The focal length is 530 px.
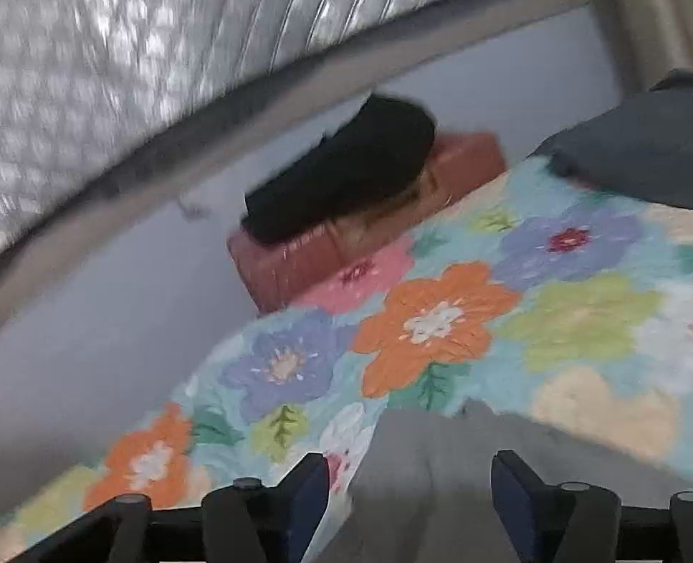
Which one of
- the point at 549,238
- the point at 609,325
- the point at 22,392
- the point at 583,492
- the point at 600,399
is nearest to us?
the point at 583,492

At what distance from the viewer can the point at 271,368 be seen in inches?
20.09

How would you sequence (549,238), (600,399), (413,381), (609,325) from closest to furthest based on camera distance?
(600,399), (609,325), (413,381), (549,238)

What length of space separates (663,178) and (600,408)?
0.980 feet

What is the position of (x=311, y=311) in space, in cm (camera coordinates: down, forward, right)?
(3.1, 55.9, -3.7)

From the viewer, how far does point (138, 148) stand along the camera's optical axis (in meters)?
0.897

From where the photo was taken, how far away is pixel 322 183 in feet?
2.418

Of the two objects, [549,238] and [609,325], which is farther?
[549,238]

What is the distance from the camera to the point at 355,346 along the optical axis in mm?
465

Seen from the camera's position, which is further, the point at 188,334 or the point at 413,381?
the point at 188,334

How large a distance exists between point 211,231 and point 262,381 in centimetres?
55.4

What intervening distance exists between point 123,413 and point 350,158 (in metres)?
0.679

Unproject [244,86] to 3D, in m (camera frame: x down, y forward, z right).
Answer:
(-0.363, 0.937, -0.195)

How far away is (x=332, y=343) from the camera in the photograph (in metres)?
0.491

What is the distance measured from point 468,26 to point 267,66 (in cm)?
45.4

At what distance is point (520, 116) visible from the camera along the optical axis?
1.160 meters

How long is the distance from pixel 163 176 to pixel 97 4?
13.87 inches

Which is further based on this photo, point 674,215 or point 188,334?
point 188,334

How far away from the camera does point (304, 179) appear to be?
74.2 cm

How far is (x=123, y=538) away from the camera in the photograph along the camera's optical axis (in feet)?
0.244

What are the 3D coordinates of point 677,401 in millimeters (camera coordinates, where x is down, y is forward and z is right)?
(65, 257, 188)

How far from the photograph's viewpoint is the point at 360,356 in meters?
0.448

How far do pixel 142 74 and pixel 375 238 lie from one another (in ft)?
1.784
